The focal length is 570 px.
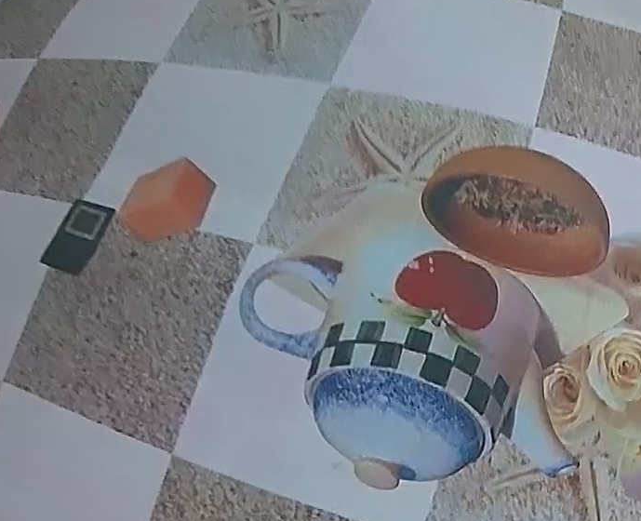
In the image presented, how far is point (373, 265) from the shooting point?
0.494 ft

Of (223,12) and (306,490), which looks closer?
(306,490)

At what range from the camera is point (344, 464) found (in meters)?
0.129

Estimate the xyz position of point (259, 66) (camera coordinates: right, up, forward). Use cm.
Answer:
(-2.2, 6.7, 18.9)

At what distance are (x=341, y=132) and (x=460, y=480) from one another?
10.6 centimetres

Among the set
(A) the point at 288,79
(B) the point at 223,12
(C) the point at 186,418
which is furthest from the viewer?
(B) the point at 223,12

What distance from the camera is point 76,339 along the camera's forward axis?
157 mm

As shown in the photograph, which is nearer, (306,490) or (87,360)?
(306,490)

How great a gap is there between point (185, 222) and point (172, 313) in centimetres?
2.8

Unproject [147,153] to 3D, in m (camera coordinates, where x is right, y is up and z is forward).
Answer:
(-0.057, 0.037, 0.182)

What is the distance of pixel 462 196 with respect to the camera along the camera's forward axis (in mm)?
156

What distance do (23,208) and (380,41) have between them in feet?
0.440

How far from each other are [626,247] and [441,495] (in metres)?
0.084

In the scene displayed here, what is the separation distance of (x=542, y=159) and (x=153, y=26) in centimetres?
15.4

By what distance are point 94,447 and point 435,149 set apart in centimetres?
12.7

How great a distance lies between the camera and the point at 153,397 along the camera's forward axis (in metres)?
0.144

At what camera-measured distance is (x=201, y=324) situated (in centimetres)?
15.1

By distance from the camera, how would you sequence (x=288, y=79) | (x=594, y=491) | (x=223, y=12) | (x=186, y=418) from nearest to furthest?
(x=594, y=491)
(x=186, y=418)
(x=288, y=79)
(x=223, y=12)

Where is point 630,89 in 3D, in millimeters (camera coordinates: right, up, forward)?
(98, 61, 163)

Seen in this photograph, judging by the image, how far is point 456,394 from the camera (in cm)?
13.2

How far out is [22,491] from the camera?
5.46 inches

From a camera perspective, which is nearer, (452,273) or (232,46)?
(452,273)

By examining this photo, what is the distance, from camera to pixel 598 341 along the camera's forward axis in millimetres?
132
